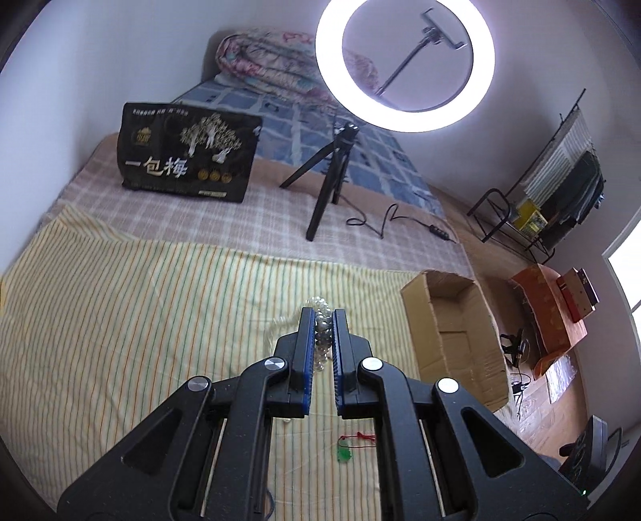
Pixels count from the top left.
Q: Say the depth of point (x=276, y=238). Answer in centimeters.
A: About 39.0 centimeters.
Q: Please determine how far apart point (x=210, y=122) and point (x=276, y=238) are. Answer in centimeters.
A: About 21.2 centimeters, straight-line.
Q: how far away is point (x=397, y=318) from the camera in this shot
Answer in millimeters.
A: I'd estimate 380 millimeters.
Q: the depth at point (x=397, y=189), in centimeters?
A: The camera is 73.6 centimeters from point (x=397, y=189).
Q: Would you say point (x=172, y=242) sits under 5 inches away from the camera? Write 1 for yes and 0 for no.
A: 0
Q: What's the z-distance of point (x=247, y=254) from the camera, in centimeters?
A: Its depth is about 34.1 centimeters.
